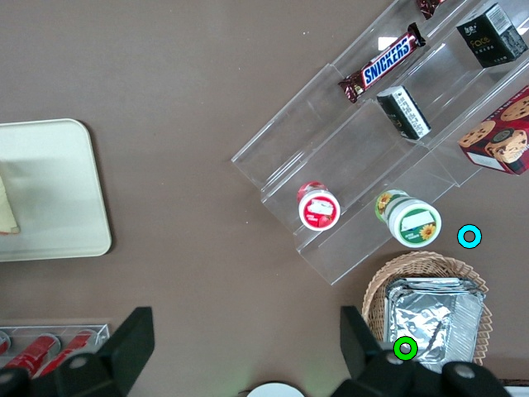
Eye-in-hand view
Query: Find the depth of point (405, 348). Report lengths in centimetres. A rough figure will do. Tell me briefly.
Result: Looks like 59 cm.
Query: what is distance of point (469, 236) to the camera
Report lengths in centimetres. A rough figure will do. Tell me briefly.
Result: 61 cm.
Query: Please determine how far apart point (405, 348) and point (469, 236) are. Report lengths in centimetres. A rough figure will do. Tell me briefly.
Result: roughly 23 cm
